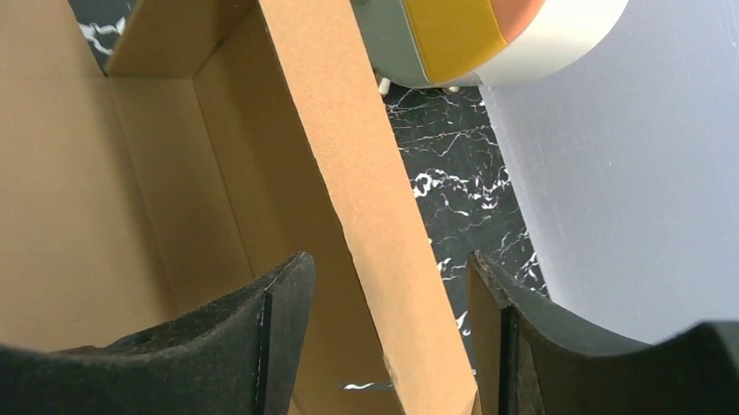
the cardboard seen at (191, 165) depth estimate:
12.9 inches.
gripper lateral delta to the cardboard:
6.1 inches left.
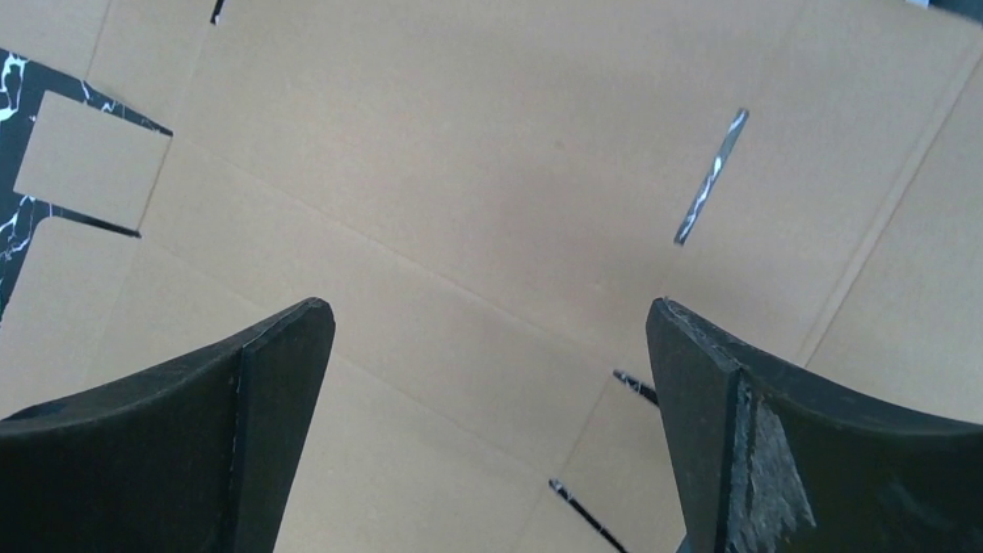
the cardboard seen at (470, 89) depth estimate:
10.1 inches.
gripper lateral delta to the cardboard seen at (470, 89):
0.4 inches left.
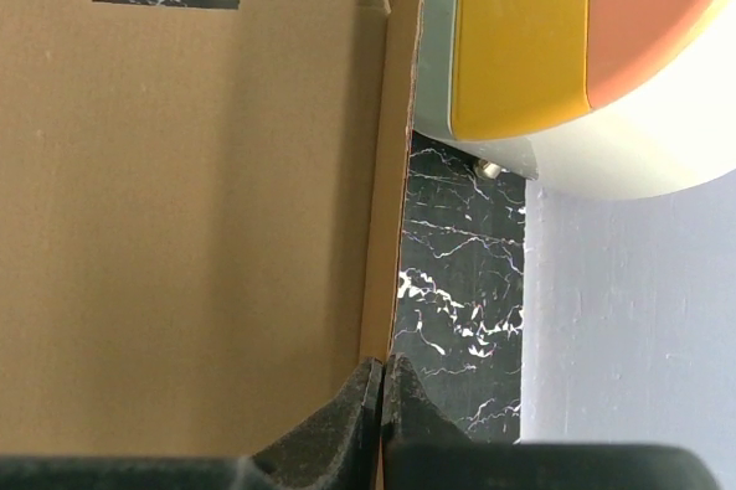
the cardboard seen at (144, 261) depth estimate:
7.9 inches.
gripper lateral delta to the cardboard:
3.6 inches left.
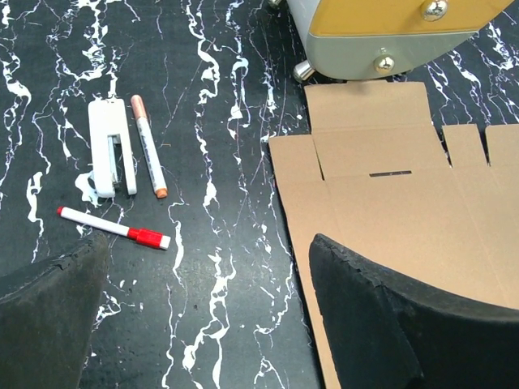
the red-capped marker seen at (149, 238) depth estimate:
13.4 inches.
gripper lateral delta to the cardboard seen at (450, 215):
11.3 inches right.
